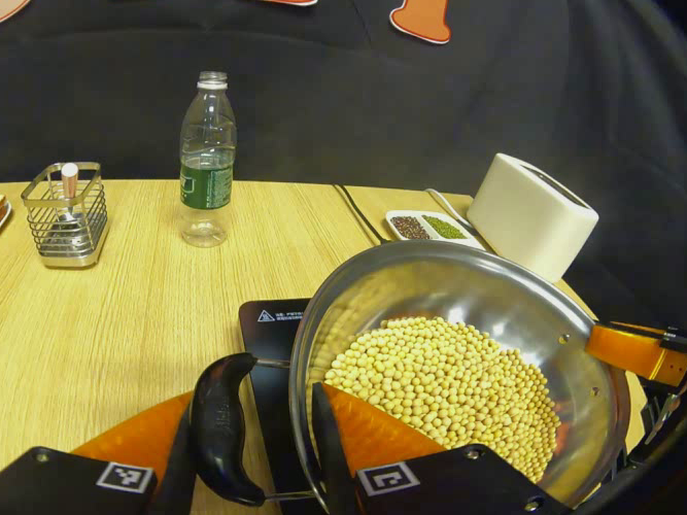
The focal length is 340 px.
> is the point at column 311, row 191 closer than 80cm to the camera
(Y/N)
Y
> Does the point at column 269, row 297 sit beyond the 70cm mark from the camera? (Y/N)
N
> depth from camera for the point at column 91, row 248
Tell me briefly.
Looks like 28.6cm.
> the point at column 353, row 35 further from lens than the point at column 345, row 133
(Y/N)
N
